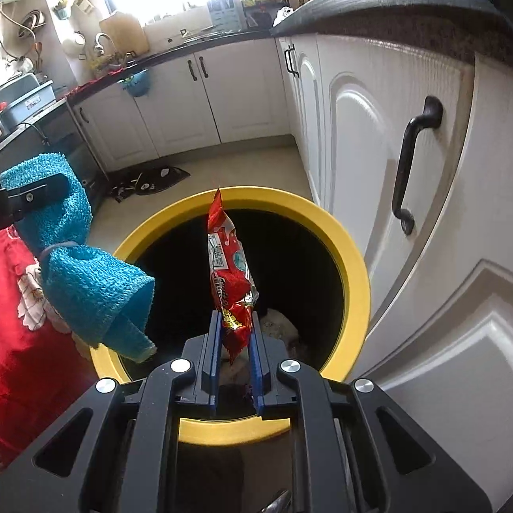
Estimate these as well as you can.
Side to side, the width of the red snack wrapper is about 23 millimeters.
The distance between the lens and the yellow-rimmed trash bin is 277 millimeters.
The red snack wrapper sits 131 millimeters from the camera.
In camera coordinates, the cloth at (104, 296) has a depth of 107 millimeters.
Measured point to point, the yellow-rimmed trash bin at (308, 269) and the red snack wrapper at (235, 294) are 171 millimeters apart.
